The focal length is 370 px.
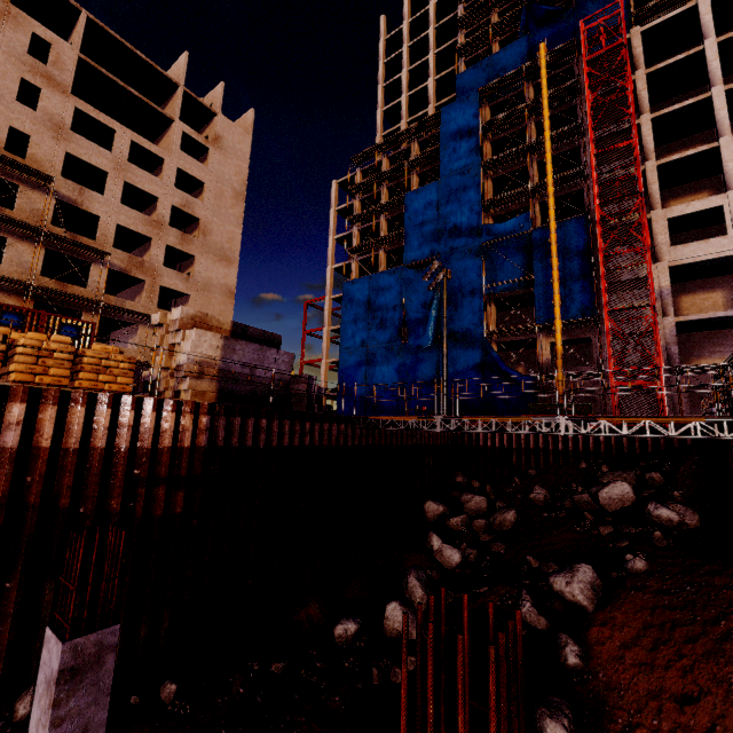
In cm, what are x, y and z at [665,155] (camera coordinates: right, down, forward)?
(2455, -1732, 3005)

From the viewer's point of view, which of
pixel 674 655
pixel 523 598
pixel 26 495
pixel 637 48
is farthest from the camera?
pixel 637 48

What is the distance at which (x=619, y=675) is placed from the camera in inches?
346

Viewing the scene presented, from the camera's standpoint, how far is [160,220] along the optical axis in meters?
33.4

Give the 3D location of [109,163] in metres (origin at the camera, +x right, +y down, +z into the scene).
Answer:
(-21.34, -16.87, 30.42)

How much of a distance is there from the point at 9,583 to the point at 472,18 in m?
61.1

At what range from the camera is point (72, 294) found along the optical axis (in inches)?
1035

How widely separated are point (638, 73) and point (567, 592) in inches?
1480

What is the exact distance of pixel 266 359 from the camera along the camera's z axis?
1316 cm

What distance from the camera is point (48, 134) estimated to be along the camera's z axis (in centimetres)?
2731

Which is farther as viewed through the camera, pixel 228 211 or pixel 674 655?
pixel 228 211

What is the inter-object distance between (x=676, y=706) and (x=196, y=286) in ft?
129

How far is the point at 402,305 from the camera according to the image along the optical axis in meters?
36.1

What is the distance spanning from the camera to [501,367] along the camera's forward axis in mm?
28797

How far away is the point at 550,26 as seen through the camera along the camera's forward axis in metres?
35.9

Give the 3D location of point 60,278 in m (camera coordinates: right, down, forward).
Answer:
(-28.11, -8.04, 33.62)

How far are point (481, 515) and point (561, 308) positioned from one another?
668 inches

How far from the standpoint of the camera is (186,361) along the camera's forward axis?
1082 centimetres

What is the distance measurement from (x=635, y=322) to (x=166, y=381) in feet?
96.9

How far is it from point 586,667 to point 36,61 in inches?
1814

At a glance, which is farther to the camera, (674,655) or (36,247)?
(36,247)

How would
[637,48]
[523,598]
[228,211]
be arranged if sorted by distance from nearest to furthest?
[523,598], [637,48], [228,211]

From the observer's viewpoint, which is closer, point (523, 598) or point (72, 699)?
point (72, 699)
